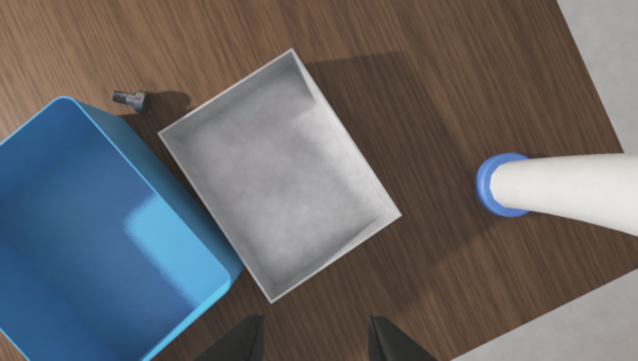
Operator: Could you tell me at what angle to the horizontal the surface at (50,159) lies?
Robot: Approx. 89 deg
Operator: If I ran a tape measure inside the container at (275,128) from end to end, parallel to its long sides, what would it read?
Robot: Approx. 24.2 centimetres
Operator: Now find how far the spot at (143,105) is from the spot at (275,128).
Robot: Approx. 17.4 centimetres
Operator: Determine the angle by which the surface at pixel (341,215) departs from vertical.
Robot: Approx. 90 deg
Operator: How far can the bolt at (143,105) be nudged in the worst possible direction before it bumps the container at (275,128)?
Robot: Approx. 4.9 centimetres
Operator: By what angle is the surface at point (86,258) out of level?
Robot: Approx. 0 deg
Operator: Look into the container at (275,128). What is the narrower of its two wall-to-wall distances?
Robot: Approx. 18.8 centimetres
